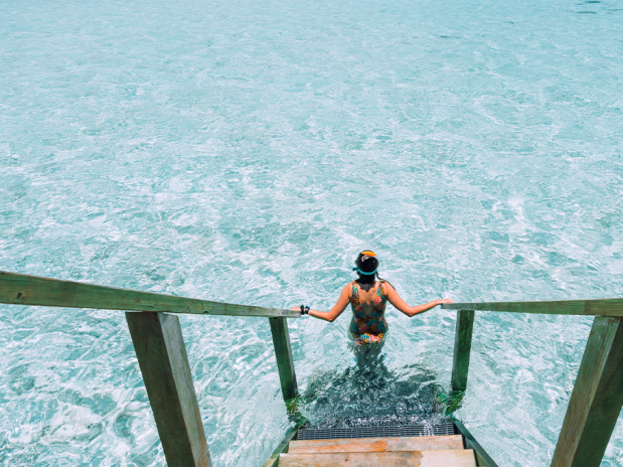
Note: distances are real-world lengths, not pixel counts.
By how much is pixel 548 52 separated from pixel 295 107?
11.4 meters

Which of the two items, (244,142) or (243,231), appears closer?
(243,231)

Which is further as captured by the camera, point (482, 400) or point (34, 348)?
point (34, 348)

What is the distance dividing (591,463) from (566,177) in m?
9.33

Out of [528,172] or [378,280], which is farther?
[528,172]

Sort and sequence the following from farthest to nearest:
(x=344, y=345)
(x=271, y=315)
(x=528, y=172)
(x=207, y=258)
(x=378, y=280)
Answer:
(x=528, y=172) → (x=207, y=258) → (x=344, y=345) → (x=378, y=280) → (x=271, y=315)

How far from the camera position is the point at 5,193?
10.3 metres

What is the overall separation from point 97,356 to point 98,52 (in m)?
17.9

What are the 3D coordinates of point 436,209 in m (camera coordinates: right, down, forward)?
(2.39, -0.45, 9.23)

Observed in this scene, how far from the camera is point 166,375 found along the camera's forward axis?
187 cm

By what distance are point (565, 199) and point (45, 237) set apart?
929cm

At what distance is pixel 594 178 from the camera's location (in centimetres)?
967

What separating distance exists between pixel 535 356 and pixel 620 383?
4.75 meters

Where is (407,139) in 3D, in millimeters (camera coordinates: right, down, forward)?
(2397, -2344, 12140)

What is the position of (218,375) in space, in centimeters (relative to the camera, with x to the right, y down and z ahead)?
(-106, 168, 604)

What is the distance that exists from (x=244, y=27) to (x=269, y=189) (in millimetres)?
18668

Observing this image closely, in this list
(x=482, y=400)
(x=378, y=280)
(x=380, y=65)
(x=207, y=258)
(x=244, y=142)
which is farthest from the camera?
(x=380, y=65)

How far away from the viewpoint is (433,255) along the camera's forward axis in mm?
8061

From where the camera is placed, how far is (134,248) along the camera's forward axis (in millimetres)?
8514

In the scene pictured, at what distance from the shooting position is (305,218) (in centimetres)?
920

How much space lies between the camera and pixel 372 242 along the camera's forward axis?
8.52m

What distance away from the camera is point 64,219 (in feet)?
30.8

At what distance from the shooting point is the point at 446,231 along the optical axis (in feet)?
28.1
